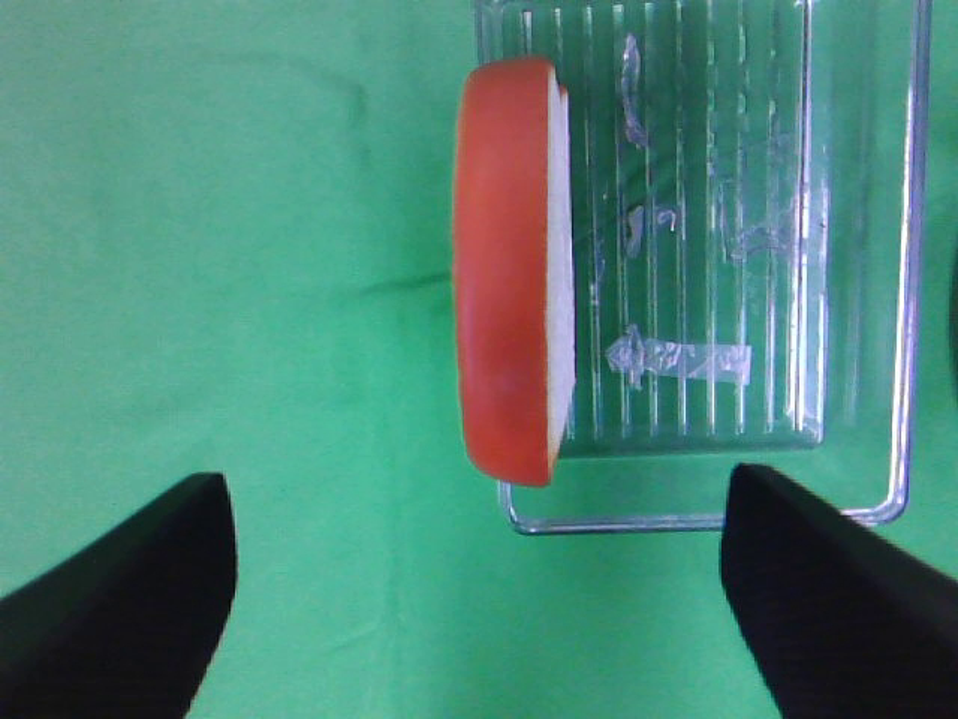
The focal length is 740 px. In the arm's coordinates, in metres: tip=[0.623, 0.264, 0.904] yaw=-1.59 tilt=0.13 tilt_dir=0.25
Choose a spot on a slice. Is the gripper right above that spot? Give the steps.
Slice: at (515, 270)
Going straight down, the gripper lands at: (478, 434)
Offset right in the image ≈ 0.007 m
Offset up in the image ≈ 0.036 m
Image right, in the arm's axes = (cos(yaw), sin(yaw)) = (cos(-1.59), sin(-1.59)) = (-0.019, -1.000)
Image up, in the arm's axes = (-sin(yaw), cos(yaw)) = (1.000, -0.019)
Move = offset right * image right + offset up * image up = 0.007 * (-0.019, -1.000) + 0.036 * (1.000, -0.019) = (0.036, -0.008) m
New position = tip + move = (0.623, 0.264) + (0.036, -0.008) = (0.659, 0.256) m
Distance to move = sqrt(0.036^2 + (-0.008)^2) = 0.037 m
Lined up (within 0.02 m)? 0.037 >= 0.02, so no
